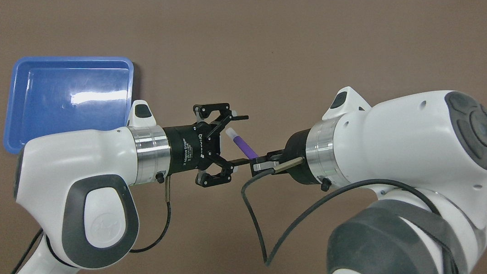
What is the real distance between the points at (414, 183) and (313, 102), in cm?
60.7
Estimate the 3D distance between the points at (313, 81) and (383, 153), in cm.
61.9
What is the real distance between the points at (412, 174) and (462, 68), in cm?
77.7
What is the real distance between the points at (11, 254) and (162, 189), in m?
0.419
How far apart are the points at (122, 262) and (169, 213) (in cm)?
16.7
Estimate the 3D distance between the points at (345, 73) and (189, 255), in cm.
65.6
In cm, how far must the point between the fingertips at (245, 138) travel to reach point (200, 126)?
10.7
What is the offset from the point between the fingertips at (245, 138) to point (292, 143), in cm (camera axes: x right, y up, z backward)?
7.8, 1.1, 19.1
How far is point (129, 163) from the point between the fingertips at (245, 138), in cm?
23.3
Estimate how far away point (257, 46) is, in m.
0.915
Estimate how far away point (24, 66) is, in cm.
87.8
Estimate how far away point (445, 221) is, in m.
0.262
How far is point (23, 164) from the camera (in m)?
0.360
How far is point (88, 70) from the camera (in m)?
0.888
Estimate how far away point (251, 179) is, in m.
0.855
